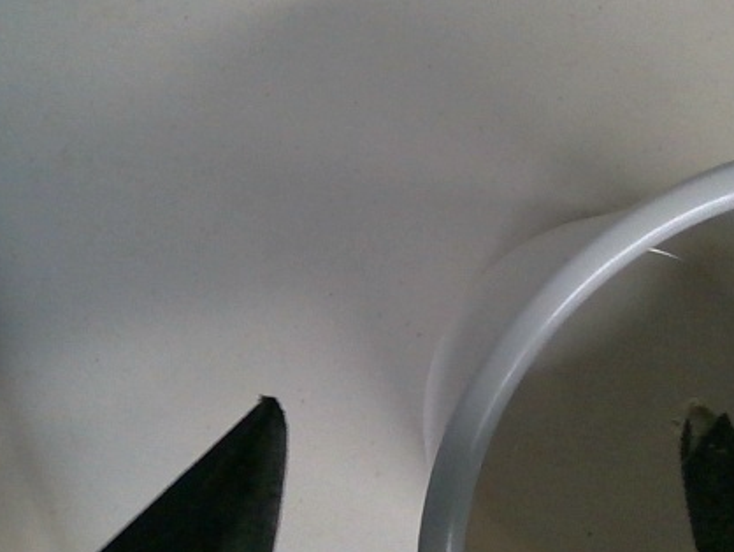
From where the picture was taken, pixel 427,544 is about 8cm away.
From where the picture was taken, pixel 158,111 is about 16cm away.
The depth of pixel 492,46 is 16cm.
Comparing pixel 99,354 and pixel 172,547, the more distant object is pixel 99,354.
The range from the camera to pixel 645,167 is 16cm.
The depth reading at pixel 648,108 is 16cm.
